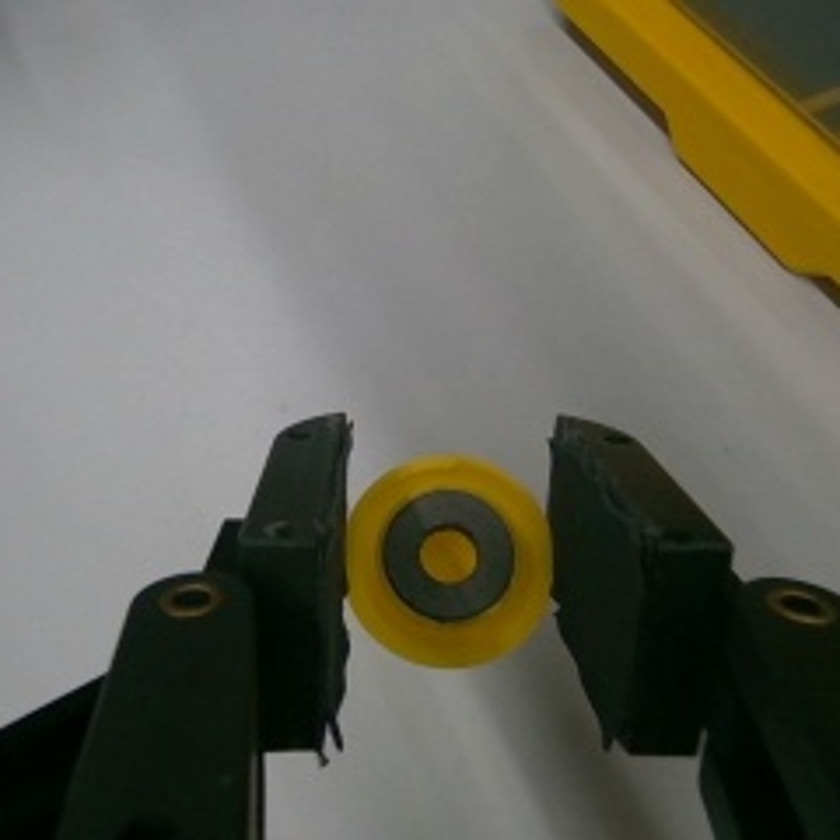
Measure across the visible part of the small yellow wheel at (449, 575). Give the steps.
Physical size ≈ 2.4 cm
Edge pixels: (449, 456), (449, 666)
Size in pixels = 666 - 456 = 210 px
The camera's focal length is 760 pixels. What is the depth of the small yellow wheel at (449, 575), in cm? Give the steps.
Depth = focal length * physical size / size in pixels = 760 * 2.4 / 210 = 8.7 cm
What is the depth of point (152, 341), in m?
0.20
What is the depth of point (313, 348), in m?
0.19
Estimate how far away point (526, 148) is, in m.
0.22
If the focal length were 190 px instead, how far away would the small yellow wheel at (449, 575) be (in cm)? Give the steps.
Depth = focal length * physical size / size in pixels = 190 * 2.4 / 210 = 2.2 cm
